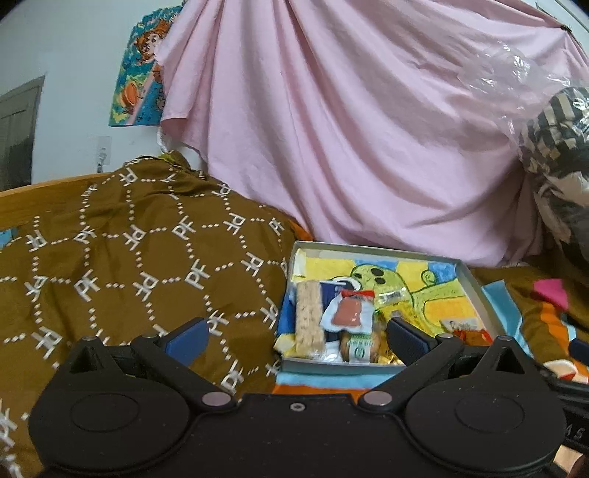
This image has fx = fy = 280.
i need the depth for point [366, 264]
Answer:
~52.2cm
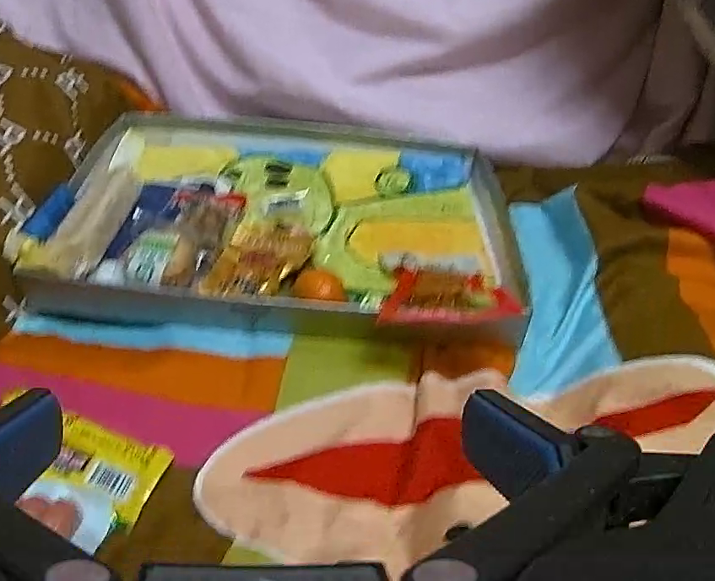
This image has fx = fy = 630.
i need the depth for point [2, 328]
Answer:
~39.4cm
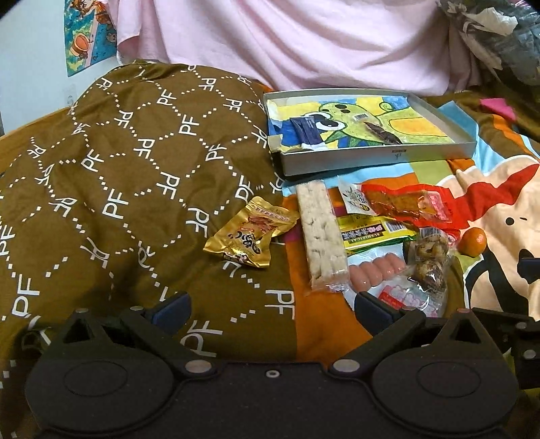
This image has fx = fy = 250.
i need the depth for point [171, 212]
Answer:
~27.7cm
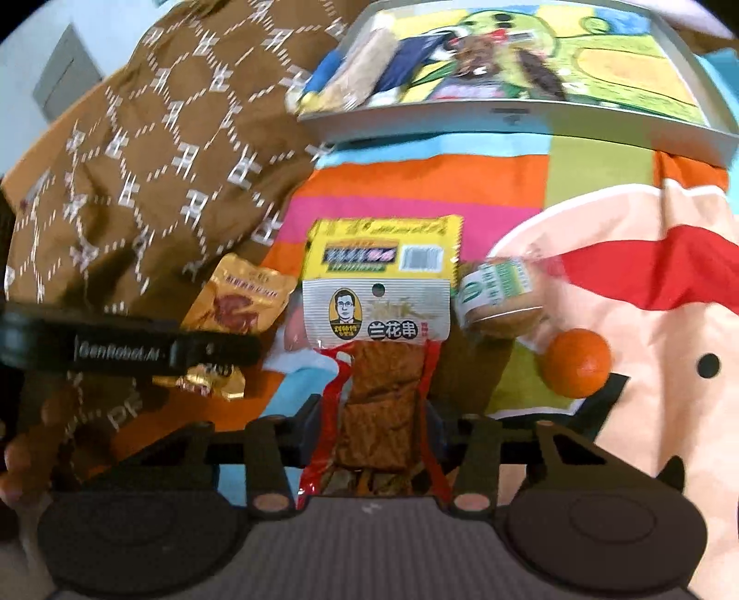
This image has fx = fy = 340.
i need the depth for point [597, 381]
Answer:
~13.7cm
